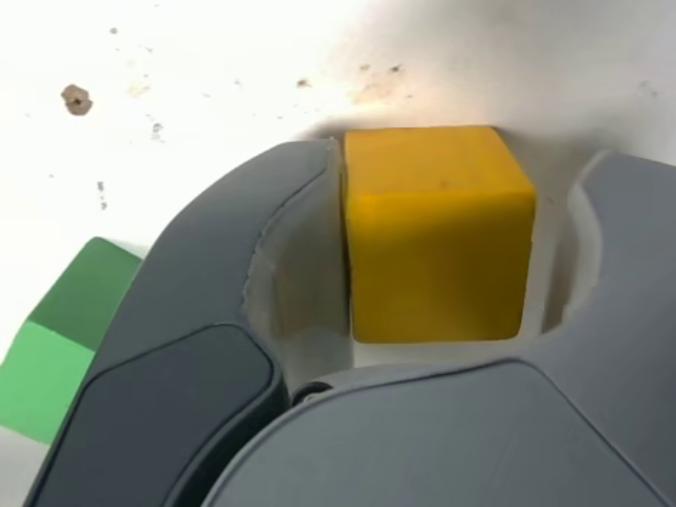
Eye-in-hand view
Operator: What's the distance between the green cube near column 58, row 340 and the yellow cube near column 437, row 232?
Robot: 9.5 centimeters.
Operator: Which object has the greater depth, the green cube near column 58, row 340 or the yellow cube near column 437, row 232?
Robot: The green cube.
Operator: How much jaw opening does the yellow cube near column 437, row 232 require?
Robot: 3.8 centimeters.
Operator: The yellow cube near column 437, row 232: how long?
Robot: 5.4 centimeters.
